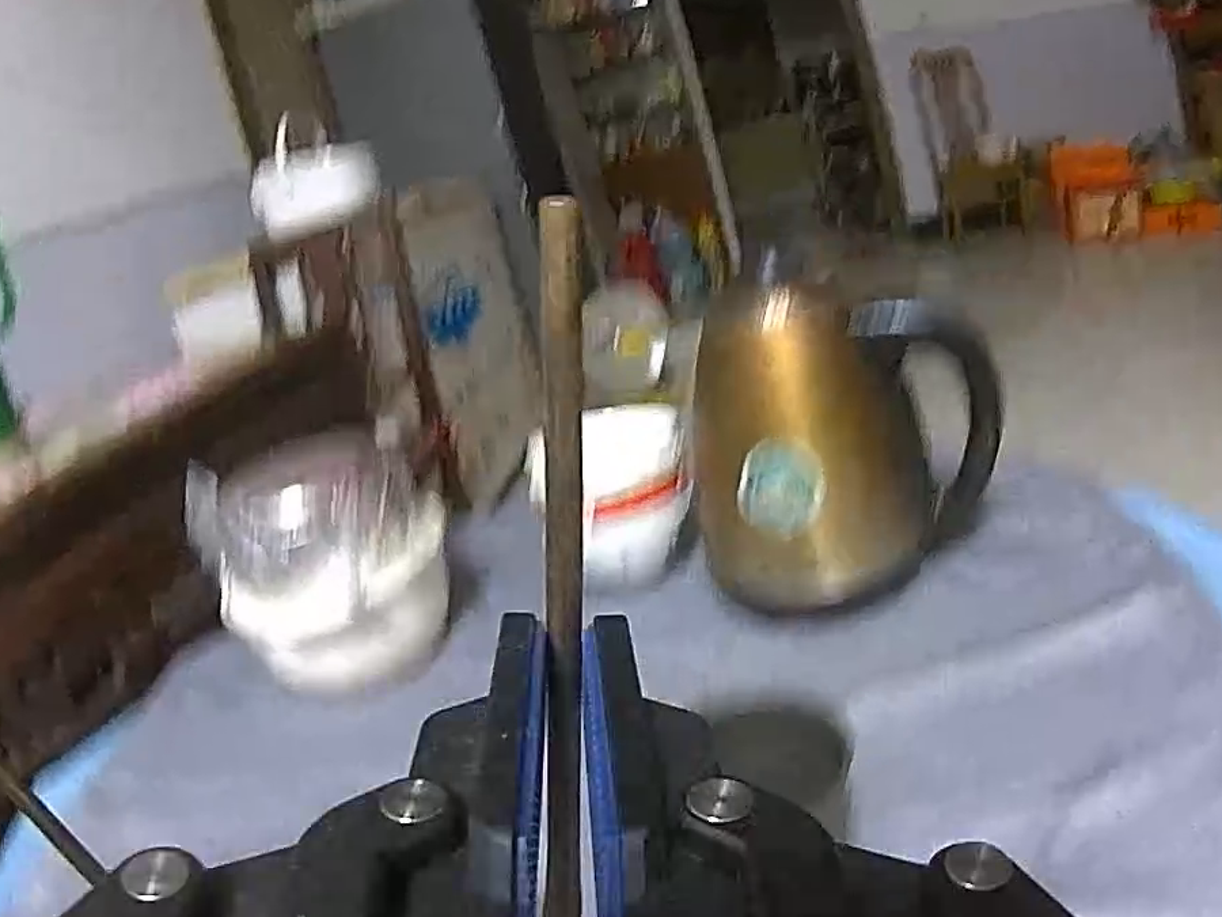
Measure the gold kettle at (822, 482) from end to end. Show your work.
Actual size ≈ 20.2 cm
Edges: (785, 611), (876, 301)
Apparent size = √((876 − 785)² + (611 − 301)²) = 323 px
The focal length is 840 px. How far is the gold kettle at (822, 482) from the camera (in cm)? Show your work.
Distance = focal length × actual size / apparent size = 840 × 20.2 / 323 = 52.5 cm
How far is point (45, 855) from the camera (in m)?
0.44
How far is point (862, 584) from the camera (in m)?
0.49
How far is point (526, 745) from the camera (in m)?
0.10
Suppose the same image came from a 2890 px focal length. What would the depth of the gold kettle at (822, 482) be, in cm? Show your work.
Distance = focal length × actual size / apparent size = 2890 × 20.2 / 323 = 180.7 cm
